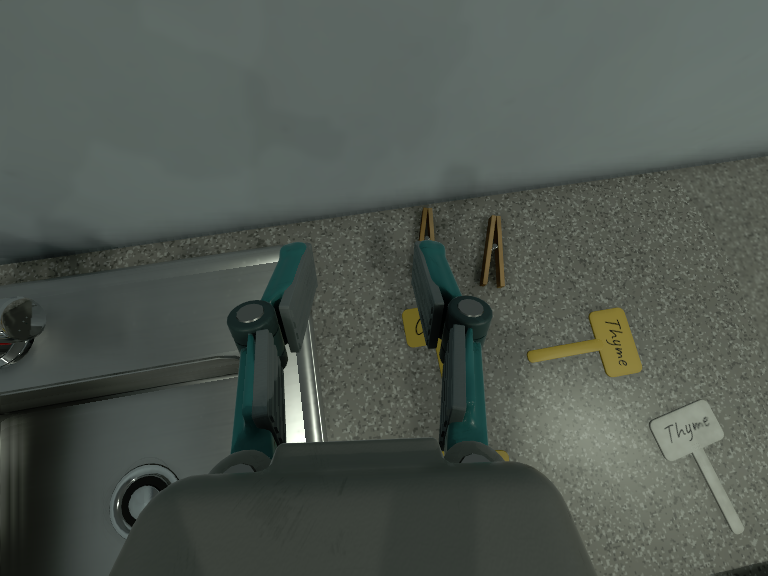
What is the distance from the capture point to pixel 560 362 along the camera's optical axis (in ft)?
0.942

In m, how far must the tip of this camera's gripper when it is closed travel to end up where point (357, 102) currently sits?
0.111

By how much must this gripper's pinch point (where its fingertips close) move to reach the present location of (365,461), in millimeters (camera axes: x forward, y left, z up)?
(-79, -5, -35)

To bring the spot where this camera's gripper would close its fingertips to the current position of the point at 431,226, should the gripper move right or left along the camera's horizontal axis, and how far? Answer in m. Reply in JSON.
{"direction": "right", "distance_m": 0.055}

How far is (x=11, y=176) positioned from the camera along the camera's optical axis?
0.187 m

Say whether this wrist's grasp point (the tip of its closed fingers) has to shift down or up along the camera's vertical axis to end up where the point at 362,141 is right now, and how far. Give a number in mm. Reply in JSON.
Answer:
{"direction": "up", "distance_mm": 96}

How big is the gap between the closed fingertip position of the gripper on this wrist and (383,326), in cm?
15.8

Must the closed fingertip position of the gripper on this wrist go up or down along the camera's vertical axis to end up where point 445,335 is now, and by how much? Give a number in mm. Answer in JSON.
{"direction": "down", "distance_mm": 20}

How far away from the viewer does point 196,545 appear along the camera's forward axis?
0.043 m

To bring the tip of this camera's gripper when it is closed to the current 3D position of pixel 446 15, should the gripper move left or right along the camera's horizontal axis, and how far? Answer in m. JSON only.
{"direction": "right", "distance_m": 0.037}

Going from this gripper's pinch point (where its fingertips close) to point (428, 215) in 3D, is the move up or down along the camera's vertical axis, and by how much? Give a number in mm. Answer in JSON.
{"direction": "up", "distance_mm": 68}

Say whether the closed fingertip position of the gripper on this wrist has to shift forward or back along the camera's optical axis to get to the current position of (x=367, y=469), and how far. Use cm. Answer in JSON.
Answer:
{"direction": "back", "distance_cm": 8.2}

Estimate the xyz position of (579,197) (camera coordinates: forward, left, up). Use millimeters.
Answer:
(324, -206, 95)

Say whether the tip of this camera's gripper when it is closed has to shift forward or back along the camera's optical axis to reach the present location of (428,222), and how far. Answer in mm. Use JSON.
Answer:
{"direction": "forward", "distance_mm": 168}

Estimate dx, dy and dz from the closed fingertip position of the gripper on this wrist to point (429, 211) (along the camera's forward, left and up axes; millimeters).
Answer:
(168, -54, 72)

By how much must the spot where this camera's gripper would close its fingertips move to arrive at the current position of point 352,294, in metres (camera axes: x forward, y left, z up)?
(0.158, 0.021, -0.010)

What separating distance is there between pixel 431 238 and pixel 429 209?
3.0 cm

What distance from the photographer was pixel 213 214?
26.9 centimetres
